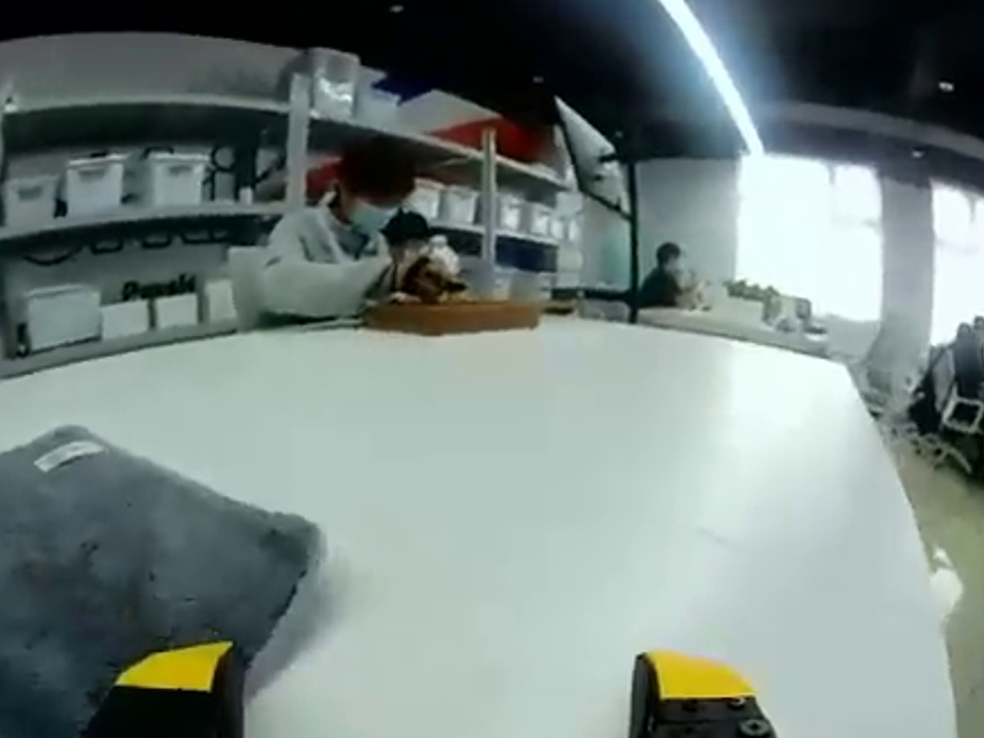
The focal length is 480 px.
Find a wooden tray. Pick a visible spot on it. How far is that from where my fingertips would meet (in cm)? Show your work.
Where the fingertips would meet: at (463, 634), depth ≈ 12.8 cm
Wooden tray: at (457, 317), depth ≈ 91.6 cm
Ahead = object depth - fingertip depth = 91.6 - 12.8 = 78.8 cm
Right of the fingertips ≈ 5.5 cm
Down from the fingertips ≈ -29.5 cm
Straight-line distance = sqrt(ahead^2 + right^2 + down^2) = sqrt(78.8^2 + 5.5^2 + (-29.5)^2) = 84.3 cm
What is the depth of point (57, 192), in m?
1.470
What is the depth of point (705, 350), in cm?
81.3
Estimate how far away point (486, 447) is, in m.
0.319
